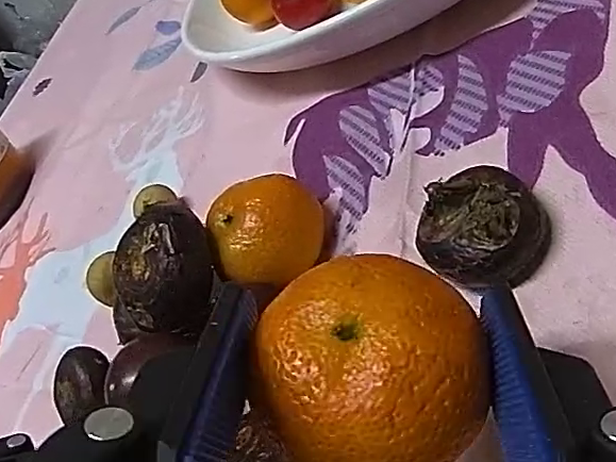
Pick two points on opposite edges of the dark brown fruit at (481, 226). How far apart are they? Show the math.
Physical span: about 3.5 cm
Endpoints: (423, 212), (549, 243)
Span in the image = sqrt((549 - 423)^2 + (243 - 212)^2) = 130 px
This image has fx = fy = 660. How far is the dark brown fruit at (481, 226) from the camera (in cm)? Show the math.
Distance = focal length * physical span / span in the image = 660 * 3.5 / 130 = 17.8 cm
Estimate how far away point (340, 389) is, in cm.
9.7
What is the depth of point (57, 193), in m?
0.392
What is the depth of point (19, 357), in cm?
29.1
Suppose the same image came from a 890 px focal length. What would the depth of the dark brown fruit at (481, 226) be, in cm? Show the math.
Distance = focal length * physical span / span in the image = 890 * 3.5 / 130 = 24.0 cm
